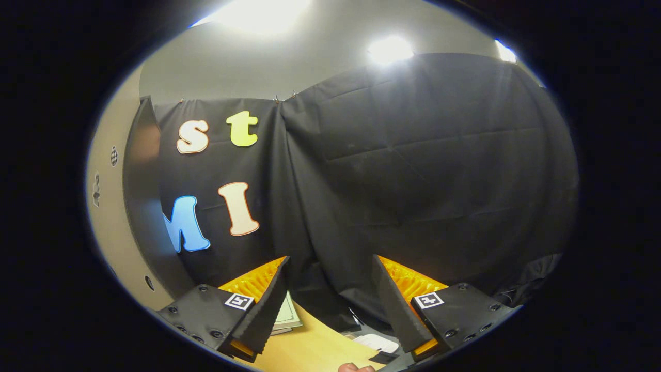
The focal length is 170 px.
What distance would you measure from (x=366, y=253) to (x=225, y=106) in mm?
1183

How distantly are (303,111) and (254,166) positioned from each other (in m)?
0.44

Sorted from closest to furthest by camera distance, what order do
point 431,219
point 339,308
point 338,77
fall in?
point 431,219 < point 338,77 < point 339,308

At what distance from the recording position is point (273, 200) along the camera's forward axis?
80.3 centimetres

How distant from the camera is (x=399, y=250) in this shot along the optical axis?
638 mm

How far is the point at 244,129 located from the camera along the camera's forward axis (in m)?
0.78

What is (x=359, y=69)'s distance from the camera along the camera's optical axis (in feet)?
2.06

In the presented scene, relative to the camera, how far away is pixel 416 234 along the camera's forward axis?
0.59 m

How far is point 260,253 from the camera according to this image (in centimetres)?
72.0

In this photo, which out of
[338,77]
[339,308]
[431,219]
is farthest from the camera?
[339,308]

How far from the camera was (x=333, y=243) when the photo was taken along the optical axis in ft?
2.59

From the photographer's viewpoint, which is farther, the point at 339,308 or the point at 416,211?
the point at 339,308

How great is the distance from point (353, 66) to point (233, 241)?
122.2 cm

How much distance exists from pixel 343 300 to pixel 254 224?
0.76 m

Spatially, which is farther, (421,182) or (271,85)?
(271,85)

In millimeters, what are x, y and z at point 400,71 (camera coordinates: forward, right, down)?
(527, 321, -625)

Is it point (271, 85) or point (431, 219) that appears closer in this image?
point (431, 219)

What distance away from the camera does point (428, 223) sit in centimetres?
56.6

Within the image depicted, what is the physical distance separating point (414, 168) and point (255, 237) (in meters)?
0.80

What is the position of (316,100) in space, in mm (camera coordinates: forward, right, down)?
(777, -78, -553)

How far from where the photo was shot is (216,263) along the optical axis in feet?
1.79

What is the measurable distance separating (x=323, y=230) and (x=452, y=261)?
25.40 inches

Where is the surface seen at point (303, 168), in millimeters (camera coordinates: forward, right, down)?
(826, -139, -127)
